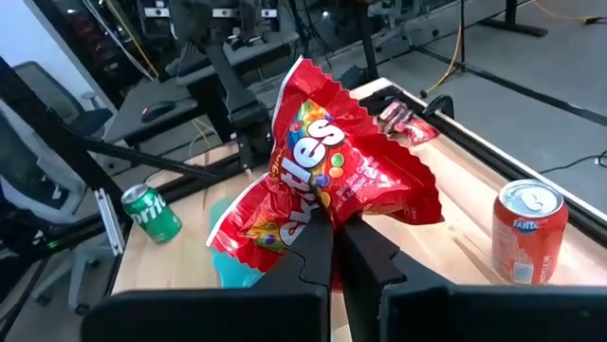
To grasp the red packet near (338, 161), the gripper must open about 31 mm.
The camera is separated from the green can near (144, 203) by 580 mm.
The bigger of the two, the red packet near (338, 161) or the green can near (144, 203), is the green can.
